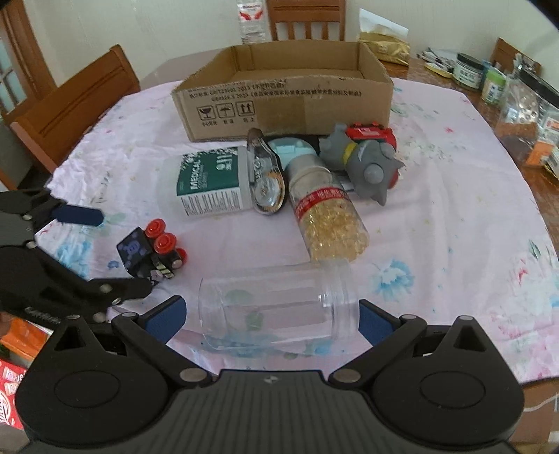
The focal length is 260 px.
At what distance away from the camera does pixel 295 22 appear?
93.8cm

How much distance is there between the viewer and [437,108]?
0.33 meters

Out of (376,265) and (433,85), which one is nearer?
(376,265)

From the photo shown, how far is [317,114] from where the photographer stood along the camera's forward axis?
26.2cm

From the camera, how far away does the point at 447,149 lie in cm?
26.8

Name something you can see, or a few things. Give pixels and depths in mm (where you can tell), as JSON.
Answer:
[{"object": "clear jar", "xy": [276, 307]}, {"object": "cardboard box", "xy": [283, 94], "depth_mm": 247}]

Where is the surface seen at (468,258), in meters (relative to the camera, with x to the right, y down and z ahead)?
(0.178, 0.017, 0.185)

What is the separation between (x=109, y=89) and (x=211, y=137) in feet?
1.64

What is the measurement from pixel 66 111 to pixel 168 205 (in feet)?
1.72

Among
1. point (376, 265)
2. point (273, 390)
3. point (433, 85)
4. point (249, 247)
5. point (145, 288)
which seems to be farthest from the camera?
point (433, 85)

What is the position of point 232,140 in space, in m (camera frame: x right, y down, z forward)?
(-0.048, -0.123, 0.307)

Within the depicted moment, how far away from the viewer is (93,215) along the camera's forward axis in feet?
0.70

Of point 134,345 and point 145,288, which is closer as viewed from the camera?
point 134,345

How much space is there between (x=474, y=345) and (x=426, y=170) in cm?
24.2

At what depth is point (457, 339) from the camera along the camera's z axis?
2.55 inches

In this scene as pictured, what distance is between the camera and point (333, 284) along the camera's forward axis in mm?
125

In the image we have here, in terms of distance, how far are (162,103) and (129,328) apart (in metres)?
0.47

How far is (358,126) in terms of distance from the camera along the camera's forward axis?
0.820ft
